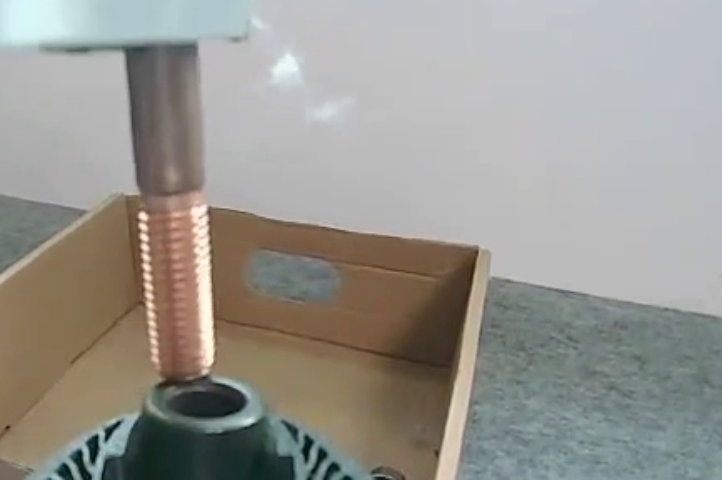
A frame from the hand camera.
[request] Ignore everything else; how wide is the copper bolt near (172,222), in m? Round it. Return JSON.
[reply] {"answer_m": 0.01}
